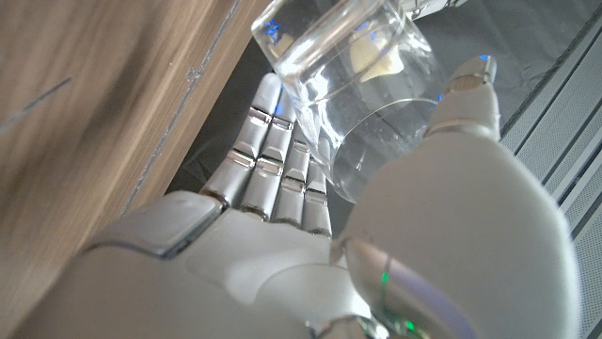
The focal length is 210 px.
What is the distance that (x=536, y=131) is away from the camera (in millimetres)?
1327

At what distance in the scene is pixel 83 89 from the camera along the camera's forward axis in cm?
10.3

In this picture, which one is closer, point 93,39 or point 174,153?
point 93,39

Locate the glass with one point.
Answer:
(348, 104)

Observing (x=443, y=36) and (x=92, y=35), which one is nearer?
(x=92, y=35)

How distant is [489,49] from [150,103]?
878mm

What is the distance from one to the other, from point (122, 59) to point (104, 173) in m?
0.10

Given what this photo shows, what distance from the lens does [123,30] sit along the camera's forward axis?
107 mm

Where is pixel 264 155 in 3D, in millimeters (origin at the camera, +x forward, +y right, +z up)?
(119, -23, 11)

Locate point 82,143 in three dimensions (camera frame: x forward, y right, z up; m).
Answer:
(0.125, -0.132, 0.018)

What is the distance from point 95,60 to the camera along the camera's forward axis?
10.0 cm

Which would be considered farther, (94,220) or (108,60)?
(94,220)

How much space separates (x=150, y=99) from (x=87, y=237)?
0.15m

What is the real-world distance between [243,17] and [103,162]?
27.4cm

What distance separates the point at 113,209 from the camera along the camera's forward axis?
22.9cm

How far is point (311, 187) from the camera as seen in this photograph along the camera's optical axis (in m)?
0.13

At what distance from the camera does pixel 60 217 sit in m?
0.14

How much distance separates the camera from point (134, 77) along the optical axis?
0.14 meters
